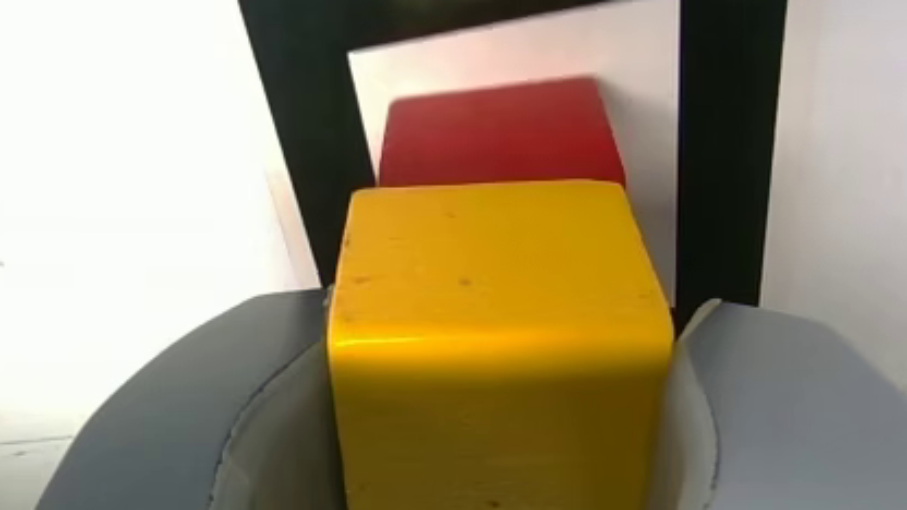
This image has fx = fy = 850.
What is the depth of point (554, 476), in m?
0.105
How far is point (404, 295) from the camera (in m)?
0.102
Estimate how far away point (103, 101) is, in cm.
17.6
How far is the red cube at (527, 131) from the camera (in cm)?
15.6
